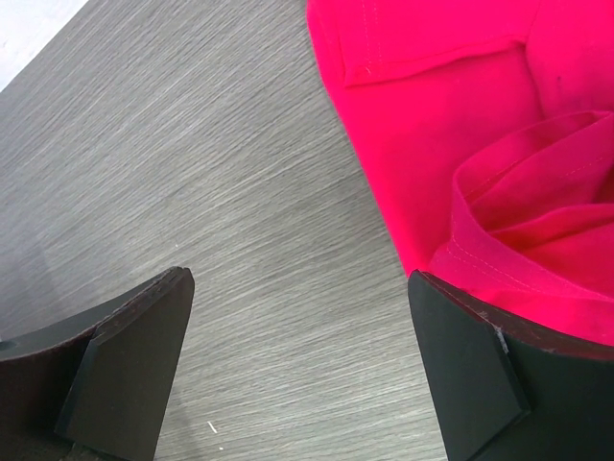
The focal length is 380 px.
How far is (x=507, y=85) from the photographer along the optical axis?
19.2cm

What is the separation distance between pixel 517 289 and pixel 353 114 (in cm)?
12.8

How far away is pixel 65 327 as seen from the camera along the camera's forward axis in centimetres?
8.7

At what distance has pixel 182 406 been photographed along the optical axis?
308 millimetres

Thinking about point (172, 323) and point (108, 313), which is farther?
point (172, 323)

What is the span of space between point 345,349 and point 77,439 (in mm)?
189

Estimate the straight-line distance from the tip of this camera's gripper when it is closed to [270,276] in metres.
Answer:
0.120

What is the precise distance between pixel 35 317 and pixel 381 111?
15.45 inches

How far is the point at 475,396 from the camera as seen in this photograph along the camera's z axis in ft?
0.303

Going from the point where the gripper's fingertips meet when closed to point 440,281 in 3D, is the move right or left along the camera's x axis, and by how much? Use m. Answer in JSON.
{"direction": "right", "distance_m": 0.048}

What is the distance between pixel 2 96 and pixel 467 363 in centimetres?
47.8

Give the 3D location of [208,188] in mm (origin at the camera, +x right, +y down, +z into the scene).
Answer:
(-74, -33, 282)

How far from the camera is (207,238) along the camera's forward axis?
28.6 centimetres

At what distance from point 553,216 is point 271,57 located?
0.196 metres

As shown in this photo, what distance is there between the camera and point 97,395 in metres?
0.082

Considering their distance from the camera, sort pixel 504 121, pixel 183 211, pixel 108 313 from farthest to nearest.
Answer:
pixel 183 211, pixel 504 121, pixel 108 313

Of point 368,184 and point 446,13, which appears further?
point 368,184

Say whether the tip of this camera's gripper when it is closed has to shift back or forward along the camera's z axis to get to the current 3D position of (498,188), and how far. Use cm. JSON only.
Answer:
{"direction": "forward", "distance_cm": 2.5}

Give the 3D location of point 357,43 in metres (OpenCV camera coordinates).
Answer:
(0.028, -0.105, 0.209)

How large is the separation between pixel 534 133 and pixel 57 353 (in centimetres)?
20.9

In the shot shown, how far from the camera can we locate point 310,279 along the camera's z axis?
254 millimetres

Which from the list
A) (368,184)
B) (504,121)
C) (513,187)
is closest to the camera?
(513,187)

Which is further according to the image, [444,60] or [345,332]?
[345,332]

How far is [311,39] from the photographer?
0.224 m

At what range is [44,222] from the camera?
0.363 metres

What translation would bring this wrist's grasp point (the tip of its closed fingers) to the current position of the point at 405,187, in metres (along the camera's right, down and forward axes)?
(0.059, -0.044, 0.065)

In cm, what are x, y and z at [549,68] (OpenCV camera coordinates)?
(11.6, -7.9, 18.0)
